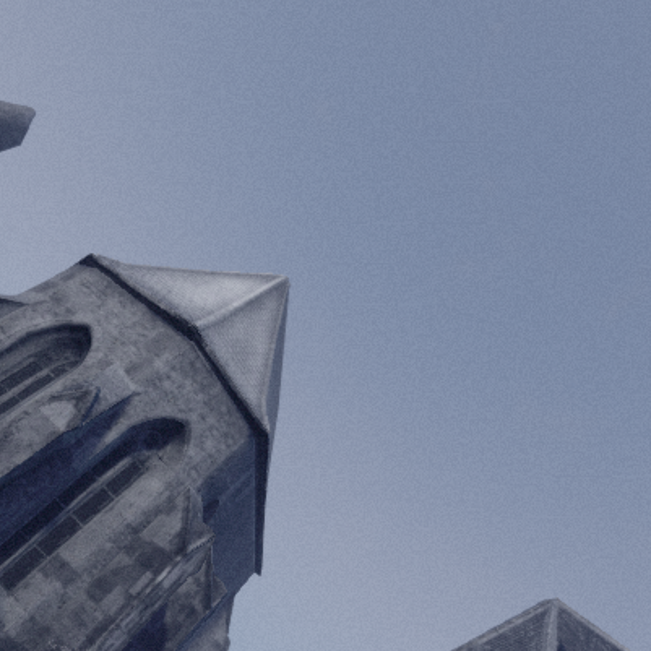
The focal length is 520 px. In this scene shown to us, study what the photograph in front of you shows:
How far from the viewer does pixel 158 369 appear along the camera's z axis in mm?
10391

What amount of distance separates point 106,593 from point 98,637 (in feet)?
2.33

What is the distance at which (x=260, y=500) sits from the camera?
47.3 ft

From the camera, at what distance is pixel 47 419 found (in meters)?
8.43

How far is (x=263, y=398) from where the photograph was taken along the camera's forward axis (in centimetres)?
1253

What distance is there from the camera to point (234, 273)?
572 inches

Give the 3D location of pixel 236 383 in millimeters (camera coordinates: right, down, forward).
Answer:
(-1757, 1236, 11242)

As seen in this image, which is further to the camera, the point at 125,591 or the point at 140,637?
the point at 140,637

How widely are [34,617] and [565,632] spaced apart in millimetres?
13599

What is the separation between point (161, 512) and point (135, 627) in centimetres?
194

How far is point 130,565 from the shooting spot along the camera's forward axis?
31.6 feet

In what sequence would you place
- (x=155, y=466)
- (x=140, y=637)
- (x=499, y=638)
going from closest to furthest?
(x=155, y=466)
(x=140, y=637)
(x=499, y=638)

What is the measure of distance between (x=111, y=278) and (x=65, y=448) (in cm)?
364

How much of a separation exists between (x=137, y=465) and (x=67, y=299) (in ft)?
11.5

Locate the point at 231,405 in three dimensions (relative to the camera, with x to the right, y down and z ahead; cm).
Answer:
(-188, 169, 1138)

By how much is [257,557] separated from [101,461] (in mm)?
9568

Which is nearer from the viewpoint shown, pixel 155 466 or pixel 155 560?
pixel 155 560

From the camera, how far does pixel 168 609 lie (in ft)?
38.9

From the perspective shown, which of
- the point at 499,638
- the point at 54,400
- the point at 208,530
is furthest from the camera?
the point at 499,638

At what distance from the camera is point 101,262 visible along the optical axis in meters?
11.6

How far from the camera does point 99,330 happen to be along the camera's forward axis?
35.1 ft

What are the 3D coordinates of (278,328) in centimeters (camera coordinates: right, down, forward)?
(-115, 11, 1448)

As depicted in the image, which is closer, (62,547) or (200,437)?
(62,547)
